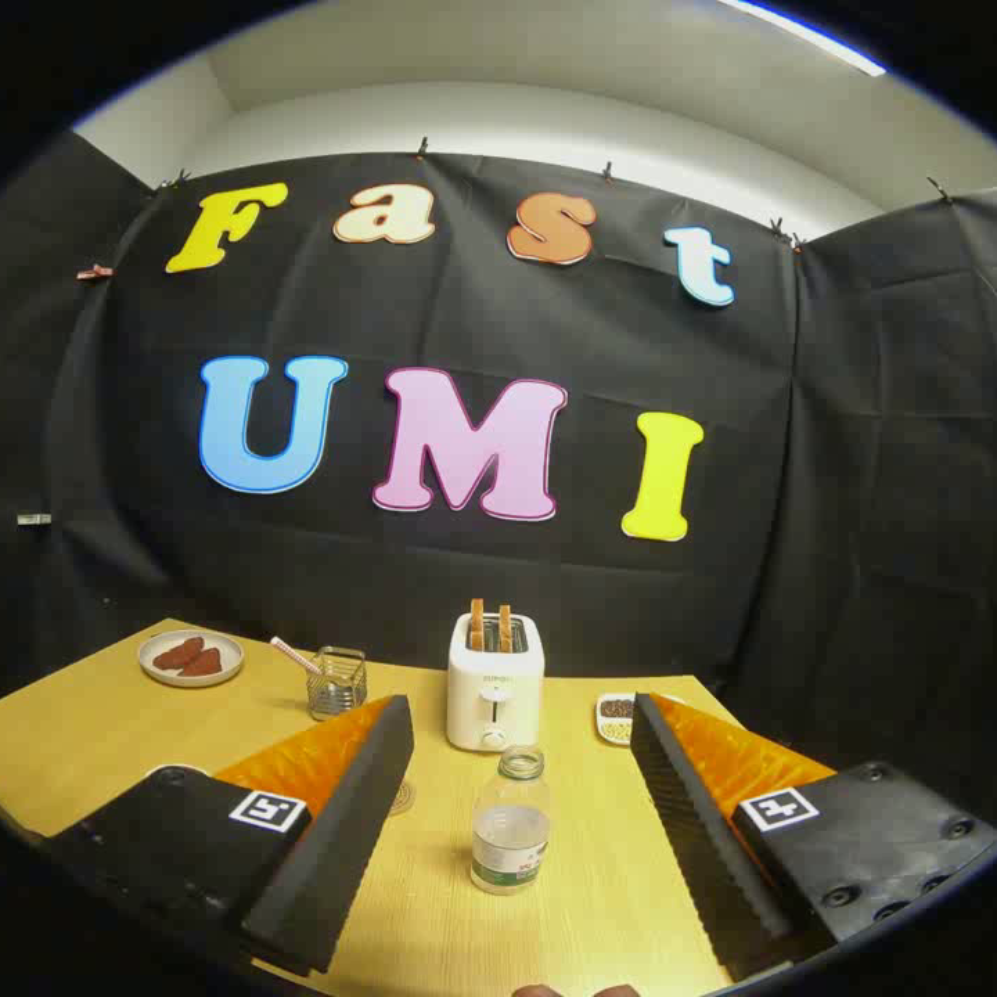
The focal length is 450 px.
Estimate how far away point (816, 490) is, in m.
0.91
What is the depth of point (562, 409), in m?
0.85
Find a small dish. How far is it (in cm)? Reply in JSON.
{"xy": [615, 717], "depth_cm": 62.0}
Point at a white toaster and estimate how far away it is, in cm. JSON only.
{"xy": [495, 679], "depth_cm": 50.3}
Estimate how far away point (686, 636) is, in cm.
92.4
